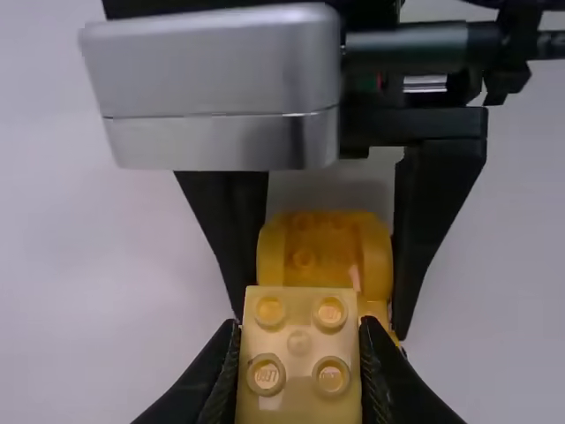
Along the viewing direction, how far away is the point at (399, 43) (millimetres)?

Around 81 millimetres.

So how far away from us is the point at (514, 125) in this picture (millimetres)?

Around 196 millimetres.

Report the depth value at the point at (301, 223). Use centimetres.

Around 14.9 centimetres.

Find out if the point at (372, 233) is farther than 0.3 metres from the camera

No.

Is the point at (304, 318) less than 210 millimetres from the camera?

Yes.

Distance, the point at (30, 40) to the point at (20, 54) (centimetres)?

Around 1.6 centimetres.

